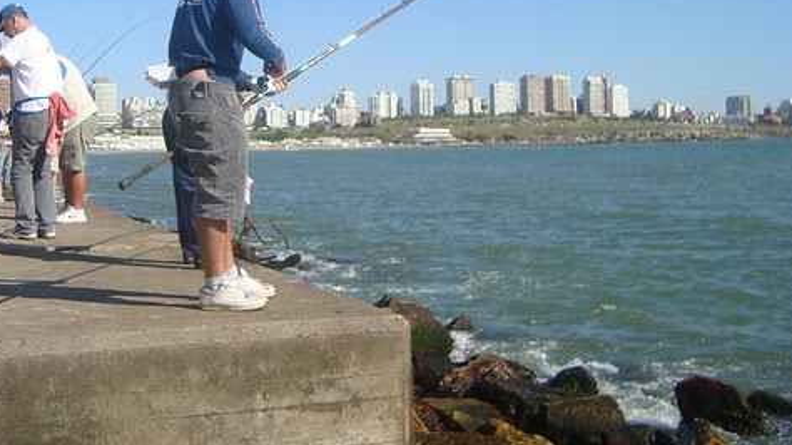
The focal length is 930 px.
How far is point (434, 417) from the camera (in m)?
6.016
